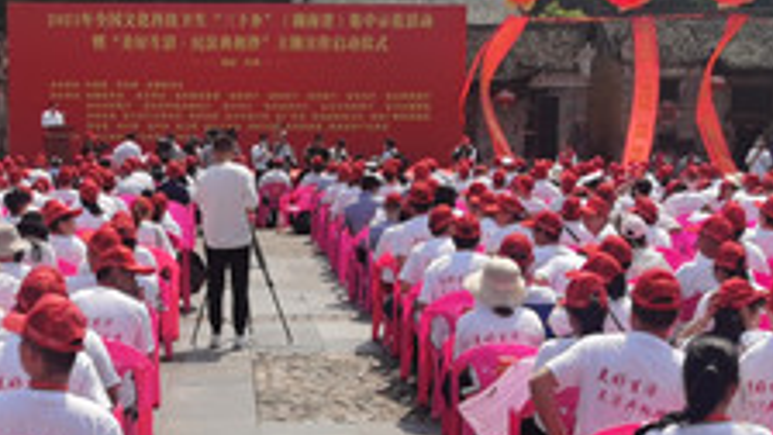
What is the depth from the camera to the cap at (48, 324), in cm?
484.4
